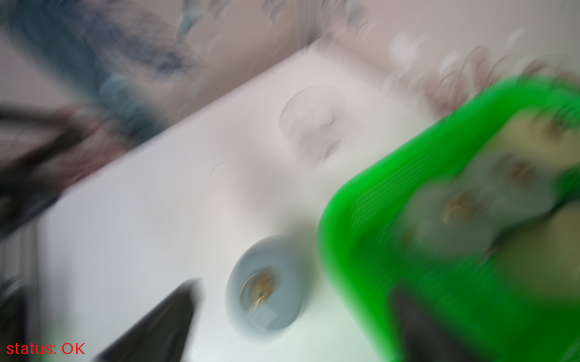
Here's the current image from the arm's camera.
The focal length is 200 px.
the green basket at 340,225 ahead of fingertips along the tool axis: 5 inches
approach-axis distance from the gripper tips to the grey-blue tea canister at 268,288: 3 inches
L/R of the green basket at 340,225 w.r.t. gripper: right
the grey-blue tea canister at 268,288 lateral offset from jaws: left by 1 inch
